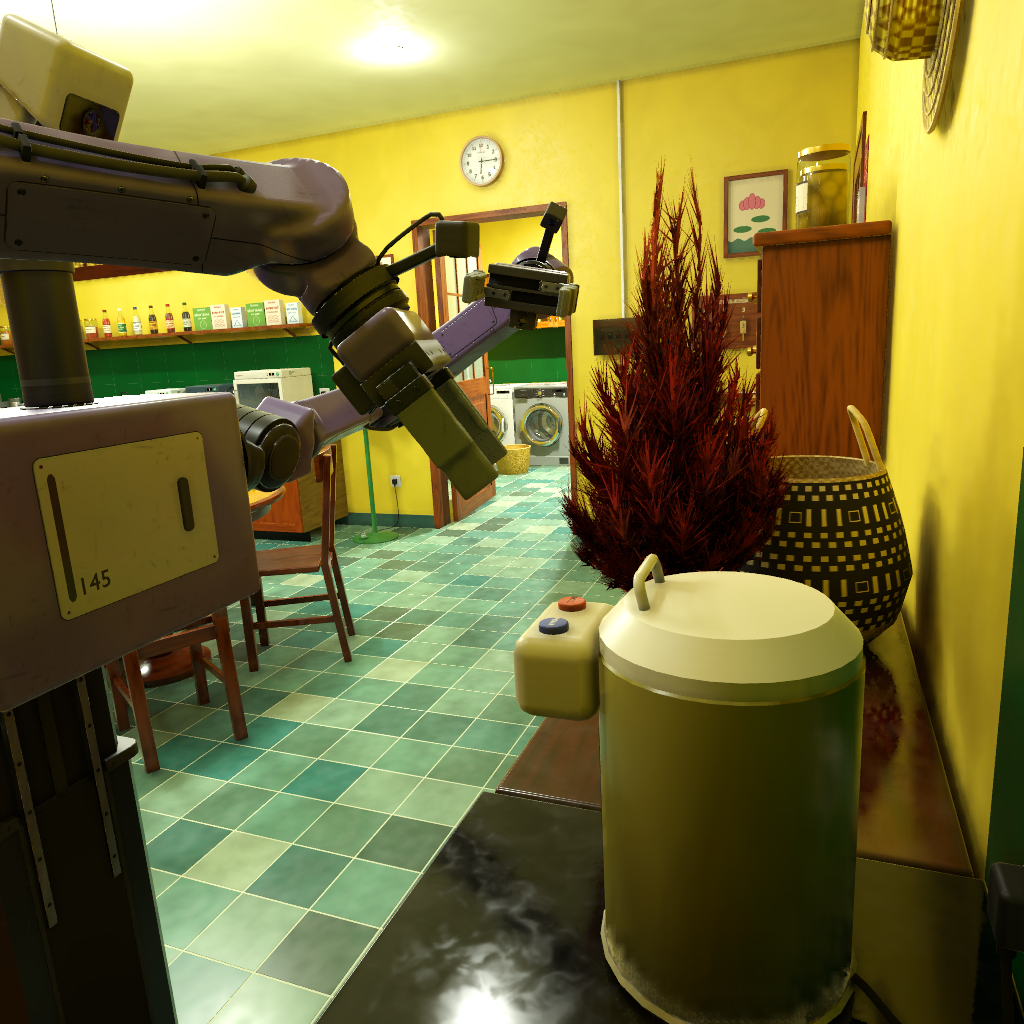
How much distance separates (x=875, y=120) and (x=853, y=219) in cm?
152.6

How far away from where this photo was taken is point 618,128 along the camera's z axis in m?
4.577

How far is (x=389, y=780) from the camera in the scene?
7.875 feet

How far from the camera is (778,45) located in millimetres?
4108

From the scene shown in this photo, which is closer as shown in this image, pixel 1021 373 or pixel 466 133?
pixel 1021 373

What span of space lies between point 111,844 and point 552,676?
2.447 ft

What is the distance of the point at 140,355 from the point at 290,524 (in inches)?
87.85

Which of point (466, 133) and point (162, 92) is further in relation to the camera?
point (466, 133)

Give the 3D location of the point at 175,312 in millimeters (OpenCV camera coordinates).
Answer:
(-2675, -1586, 6108)

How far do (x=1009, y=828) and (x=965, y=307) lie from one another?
54.9cm

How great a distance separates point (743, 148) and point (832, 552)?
13.408ft

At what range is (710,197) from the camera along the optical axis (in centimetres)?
450.1

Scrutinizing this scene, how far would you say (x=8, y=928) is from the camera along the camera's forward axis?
84.7 centimetres

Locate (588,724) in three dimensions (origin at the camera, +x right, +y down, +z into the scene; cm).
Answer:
(9.5, 26.3, 95.0)

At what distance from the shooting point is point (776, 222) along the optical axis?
14.423ft

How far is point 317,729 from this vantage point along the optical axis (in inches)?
108.28

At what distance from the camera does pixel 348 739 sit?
2.667 m

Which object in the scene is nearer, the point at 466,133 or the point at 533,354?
the point at 466,133

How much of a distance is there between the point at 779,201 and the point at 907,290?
3331mm

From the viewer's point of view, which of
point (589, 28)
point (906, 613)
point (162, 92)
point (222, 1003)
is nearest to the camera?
point (906, 613)

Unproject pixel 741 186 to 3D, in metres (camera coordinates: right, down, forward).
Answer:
(1.320, -1.873, 4.421)

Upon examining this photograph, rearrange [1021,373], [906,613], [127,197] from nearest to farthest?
1. [127,197]
2. [1021,373]
3. [906,613]

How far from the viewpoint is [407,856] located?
2.038 m
